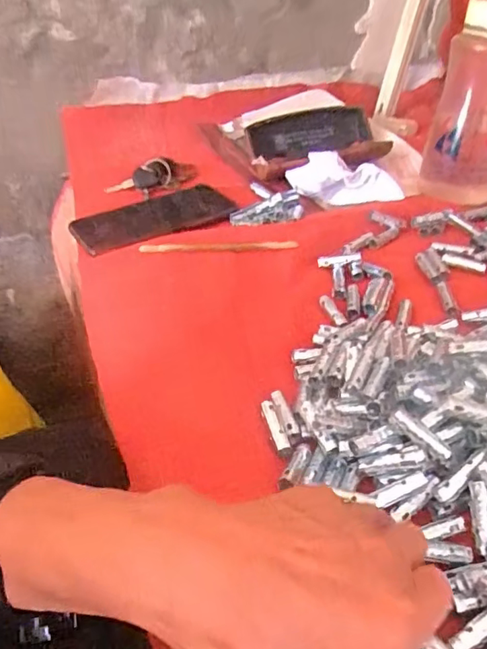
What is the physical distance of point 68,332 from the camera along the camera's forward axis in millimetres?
890

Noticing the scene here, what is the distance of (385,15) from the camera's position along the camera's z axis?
2.622 feet

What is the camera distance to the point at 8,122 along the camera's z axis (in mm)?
707

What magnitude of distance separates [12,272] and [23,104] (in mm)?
237

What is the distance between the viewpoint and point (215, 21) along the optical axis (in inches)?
27.84

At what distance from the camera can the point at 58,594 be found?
19.3 centimetres

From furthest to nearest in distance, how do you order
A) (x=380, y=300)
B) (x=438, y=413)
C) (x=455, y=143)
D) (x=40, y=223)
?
1. (x=40, y=223)
2. (x=455, y=143)
3. (x=380, y=300)
4. (x=438, y=413)

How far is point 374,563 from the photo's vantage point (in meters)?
0.204

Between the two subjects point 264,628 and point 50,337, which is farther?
point 50,337

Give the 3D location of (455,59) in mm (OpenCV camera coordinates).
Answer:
(224, -277, 581)

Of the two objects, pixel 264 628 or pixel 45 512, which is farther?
pixel 45 512

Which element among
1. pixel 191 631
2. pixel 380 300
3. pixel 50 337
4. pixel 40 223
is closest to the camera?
pixel 191 631

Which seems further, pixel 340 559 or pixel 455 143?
pixel 455 143

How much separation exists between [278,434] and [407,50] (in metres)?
0.681

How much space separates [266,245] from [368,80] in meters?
0.480

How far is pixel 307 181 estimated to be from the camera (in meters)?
0.600

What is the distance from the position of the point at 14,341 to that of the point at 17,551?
0.733 m

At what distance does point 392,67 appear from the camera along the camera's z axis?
781 millimetres

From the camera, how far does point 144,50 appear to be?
0.688 metres

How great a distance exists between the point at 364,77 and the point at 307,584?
2.670 feet

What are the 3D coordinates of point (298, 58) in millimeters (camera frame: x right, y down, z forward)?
(79, -375, 782)

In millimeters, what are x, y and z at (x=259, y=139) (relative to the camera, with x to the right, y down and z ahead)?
(20, -234, 698)

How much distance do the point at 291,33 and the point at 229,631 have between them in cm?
77.7
